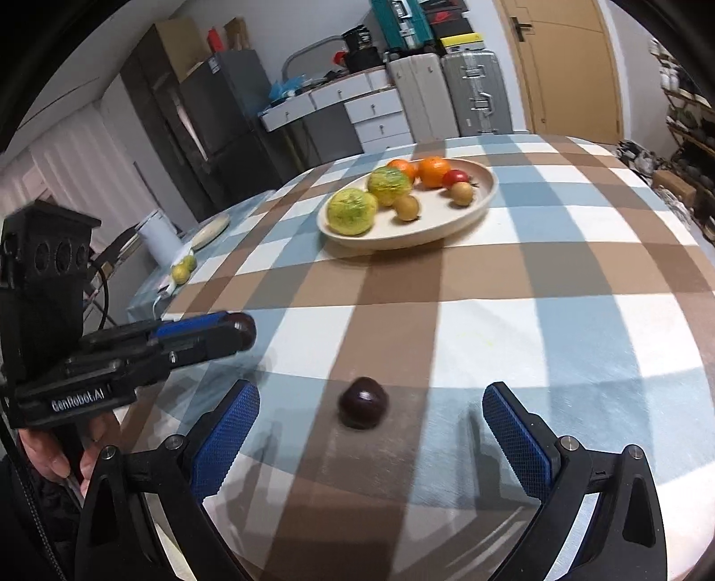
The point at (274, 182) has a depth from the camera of 75.9 in.
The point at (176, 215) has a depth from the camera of 96.8 in.
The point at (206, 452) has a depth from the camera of 2.6 in.
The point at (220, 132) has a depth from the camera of 63.4 in.
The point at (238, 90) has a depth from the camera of 53.3 in.
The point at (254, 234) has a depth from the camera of 16.2 in.
